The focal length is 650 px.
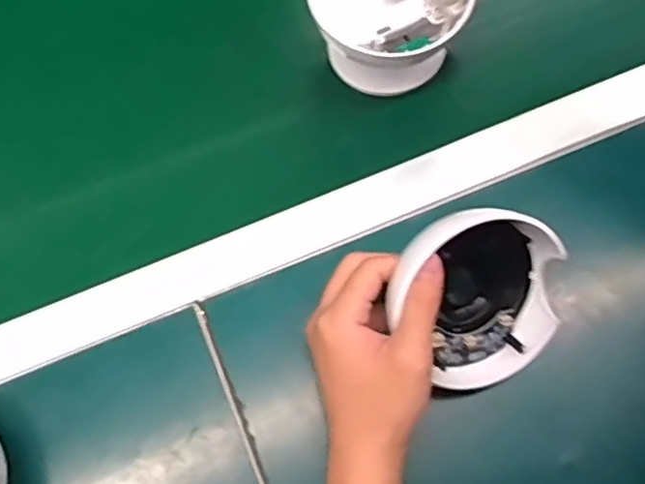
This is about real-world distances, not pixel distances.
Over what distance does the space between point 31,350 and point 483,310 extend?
30.8cm

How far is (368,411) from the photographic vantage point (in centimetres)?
37.4

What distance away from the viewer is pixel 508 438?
43.1 cm

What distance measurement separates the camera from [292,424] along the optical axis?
458 mm

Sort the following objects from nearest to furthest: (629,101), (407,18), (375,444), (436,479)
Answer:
1. (375,444)
2. (436,479)
3. (407,18)
4. (629,101)

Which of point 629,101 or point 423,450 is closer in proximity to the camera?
point 423,450

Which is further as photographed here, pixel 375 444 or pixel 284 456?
pixel 284 456

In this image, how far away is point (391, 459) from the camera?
0.373m

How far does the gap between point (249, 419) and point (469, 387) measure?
148 mm

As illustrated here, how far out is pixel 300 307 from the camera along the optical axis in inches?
20.84

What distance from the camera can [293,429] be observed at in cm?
45.7

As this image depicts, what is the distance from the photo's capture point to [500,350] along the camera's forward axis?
1.413 ft

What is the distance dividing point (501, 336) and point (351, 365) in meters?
0.115

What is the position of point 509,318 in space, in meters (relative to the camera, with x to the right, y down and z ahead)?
(0.122, 0.050, 0.433)

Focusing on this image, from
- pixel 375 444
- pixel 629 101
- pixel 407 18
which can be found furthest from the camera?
pixel 629 101

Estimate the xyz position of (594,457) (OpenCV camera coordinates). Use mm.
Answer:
(174, 138, 426)

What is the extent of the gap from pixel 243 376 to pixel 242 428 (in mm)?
79

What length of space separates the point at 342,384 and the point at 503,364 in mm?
113

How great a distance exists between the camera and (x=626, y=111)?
527 millimetres

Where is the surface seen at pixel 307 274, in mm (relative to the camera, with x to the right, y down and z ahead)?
(-13, 26, 527)

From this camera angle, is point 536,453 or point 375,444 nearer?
point 375,444

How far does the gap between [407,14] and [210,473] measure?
346 millimetres

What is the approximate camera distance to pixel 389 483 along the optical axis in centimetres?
37.3
